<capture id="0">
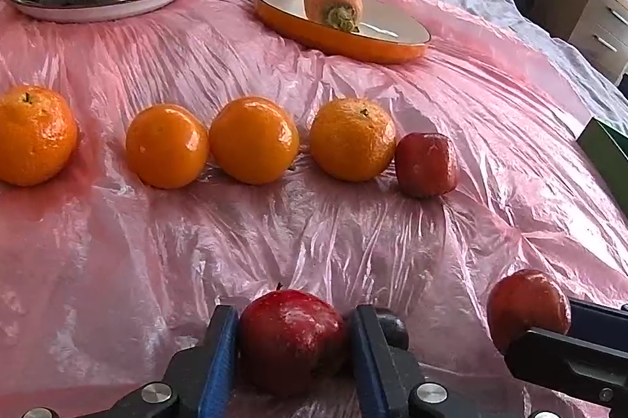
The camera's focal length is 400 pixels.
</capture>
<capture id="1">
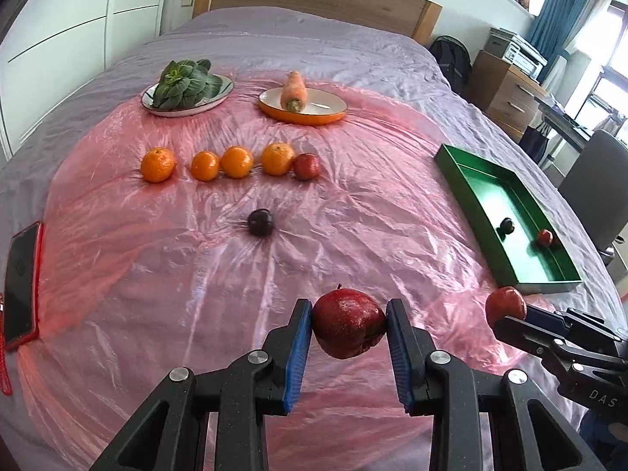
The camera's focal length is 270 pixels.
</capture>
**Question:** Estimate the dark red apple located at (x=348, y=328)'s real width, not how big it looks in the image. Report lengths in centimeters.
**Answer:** 3.2 centimetres

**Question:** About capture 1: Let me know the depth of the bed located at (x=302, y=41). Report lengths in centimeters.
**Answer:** 87.4 centimetres

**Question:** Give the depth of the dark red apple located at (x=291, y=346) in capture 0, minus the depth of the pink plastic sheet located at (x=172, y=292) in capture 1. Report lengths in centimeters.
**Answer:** -7.6 centimetres

